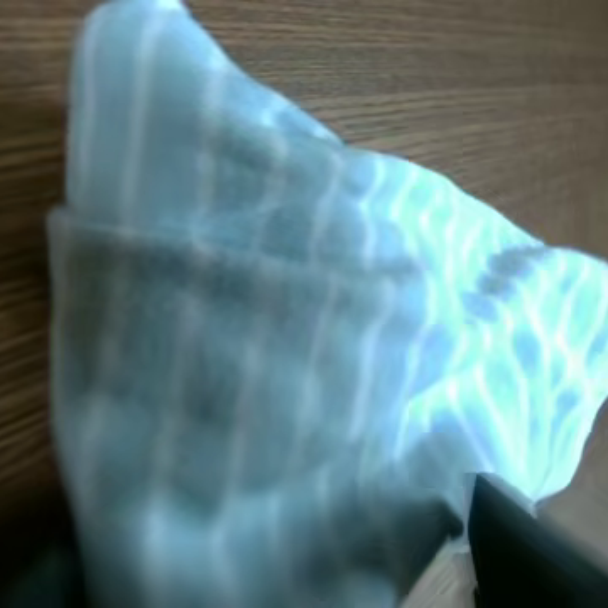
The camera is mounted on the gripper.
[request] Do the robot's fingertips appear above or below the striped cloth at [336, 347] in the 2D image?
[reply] below
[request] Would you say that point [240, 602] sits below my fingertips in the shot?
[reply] yes
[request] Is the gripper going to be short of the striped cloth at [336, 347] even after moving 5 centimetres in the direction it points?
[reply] no
